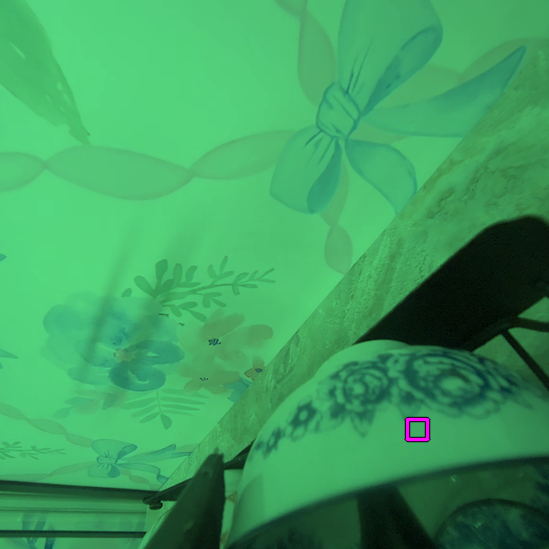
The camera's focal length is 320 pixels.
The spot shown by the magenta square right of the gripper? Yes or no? yes
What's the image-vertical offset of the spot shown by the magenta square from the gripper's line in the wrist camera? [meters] 0.034 up
